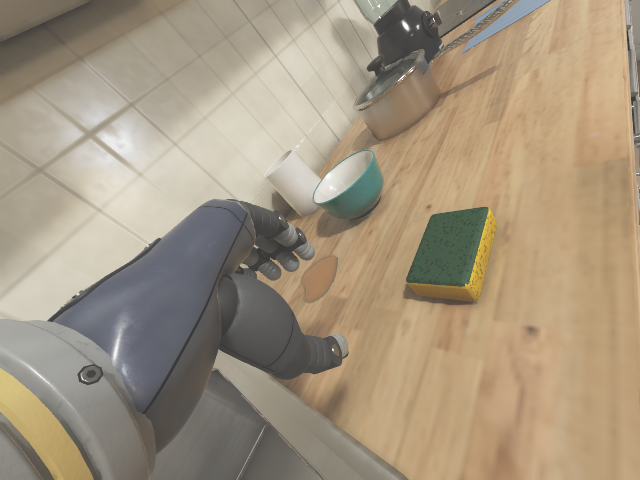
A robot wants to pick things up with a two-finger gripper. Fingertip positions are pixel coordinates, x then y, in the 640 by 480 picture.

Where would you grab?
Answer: [[407, 288], [502, 269]]

